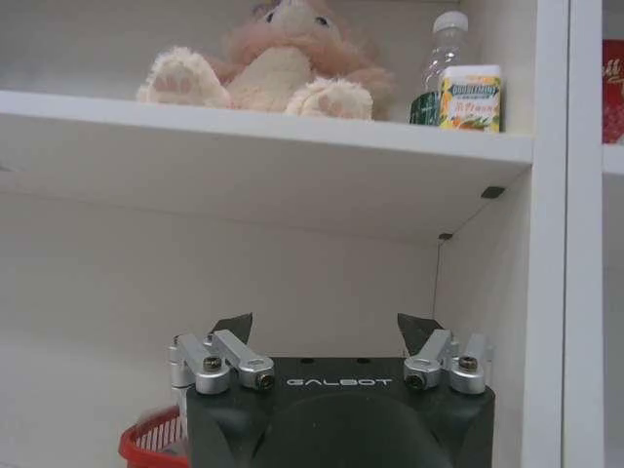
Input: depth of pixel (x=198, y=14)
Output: ~56.0 centimetres
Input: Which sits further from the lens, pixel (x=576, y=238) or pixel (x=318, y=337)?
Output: pixel (x=318, y=337)
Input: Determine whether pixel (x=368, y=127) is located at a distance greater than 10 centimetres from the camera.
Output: yes
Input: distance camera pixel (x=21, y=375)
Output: ~46.7 centimetres
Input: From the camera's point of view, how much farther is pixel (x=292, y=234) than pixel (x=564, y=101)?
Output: ~24.7 centimetres
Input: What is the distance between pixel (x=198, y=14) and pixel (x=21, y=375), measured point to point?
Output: ~54.4 centimetres
